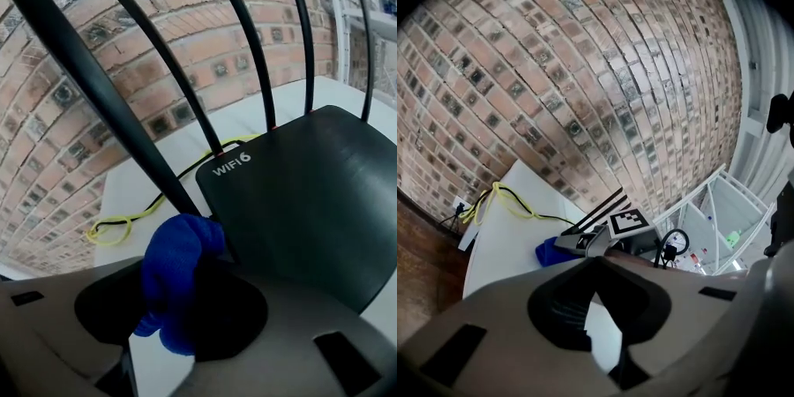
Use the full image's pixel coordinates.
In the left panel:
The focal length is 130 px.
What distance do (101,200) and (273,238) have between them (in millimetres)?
478

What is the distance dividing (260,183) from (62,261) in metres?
1.210

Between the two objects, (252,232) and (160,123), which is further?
(160,123)

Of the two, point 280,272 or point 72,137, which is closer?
point 280,272

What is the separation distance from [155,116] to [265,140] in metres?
0.251

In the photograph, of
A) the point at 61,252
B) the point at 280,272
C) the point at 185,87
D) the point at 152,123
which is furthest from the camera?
the point at 61,252

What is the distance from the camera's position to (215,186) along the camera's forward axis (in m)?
0.123

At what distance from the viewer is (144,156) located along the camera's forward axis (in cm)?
5.7

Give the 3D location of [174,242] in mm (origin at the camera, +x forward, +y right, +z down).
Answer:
(86, -16, 29)

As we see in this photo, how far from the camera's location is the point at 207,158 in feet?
0.696

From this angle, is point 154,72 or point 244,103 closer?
point 154,72

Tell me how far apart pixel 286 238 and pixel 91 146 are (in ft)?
1.293

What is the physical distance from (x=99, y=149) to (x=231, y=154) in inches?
12.54

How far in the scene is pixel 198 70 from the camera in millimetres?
223

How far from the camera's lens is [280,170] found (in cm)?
11.2

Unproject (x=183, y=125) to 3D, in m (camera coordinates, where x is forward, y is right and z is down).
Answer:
(0.307, -0.032, -0.184)

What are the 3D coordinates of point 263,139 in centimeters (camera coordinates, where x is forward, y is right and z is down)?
(13.8, 7.6, -6.5)

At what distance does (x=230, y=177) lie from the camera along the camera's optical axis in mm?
124

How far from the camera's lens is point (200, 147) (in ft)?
0.786

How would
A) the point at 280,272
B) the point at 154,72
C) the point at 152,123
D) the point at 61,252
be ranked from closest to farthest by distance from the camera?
the point at 280,272 < the point at 154,72 < the point at 152,123 < the point at 61,252

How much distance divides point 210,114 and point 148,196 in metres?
0.253

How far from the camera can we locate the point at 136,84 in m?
0.198

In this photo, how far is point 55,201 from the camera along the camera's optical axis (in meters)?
0.303
